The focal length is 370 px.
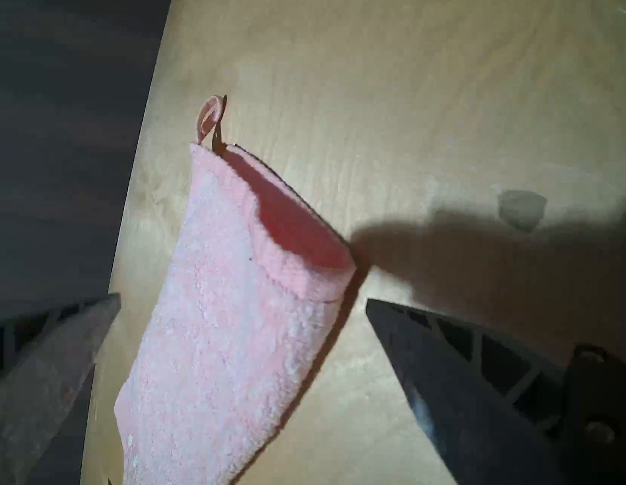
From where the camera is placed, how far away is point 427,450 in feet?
0.478

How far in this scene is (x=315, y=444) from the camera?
7.44 inches

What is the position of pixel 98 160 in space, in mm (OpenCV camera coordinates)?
(-558, -210, 864)

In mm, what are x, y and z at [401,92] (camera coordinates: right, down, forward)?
(41, -66, 162)

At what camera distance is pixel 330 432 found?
0.182 meters

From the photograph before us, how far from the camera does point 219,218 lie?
0.255 m

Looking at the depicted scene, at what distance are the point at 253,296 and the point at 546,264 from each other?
5.90 inches

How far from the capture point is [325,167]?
0.191 metres

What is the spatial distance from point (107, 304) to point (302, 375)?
11.9 centimetres

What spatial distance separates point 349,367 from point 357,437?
0.031m

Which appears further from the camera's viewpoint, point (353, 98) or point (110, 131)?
point (110, 131)

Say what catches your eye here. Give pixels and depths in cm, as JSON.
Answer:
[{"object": "pink towel", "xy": [223, 348], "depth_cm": 24.3}]

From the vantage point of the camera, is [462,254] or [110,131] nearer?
[462,254]

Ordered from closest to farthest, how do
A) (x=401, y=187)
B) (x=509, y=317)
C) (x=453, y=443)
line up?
(x=453, y=443), (x=509, y=317), (x=401, y=187)

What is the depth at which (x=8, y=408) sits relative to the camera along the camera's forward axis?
5.7 cm

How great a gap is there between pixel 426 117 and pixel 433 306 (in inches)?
2.99

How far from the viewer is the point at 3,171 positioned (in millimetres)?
727

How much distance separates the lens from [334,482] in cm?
17.9
